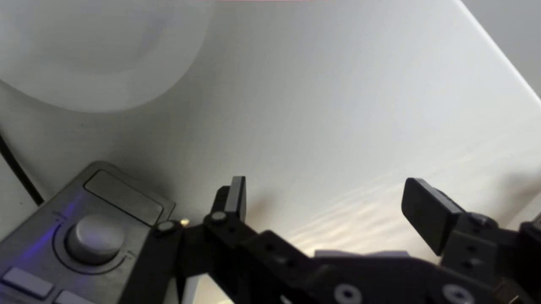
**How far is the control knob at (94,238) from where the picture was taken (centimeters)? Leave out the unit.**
17.7

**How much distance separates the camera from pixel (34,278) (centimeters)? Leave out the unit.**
15.2

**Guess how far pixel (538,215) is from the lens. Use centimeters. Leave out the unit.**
26.8

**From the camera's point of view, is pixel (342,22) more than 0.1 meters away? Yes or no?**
yes

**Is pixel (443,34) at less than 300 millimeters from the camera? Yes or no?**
yes

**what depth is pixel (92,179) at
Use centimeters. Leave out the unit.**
22.1

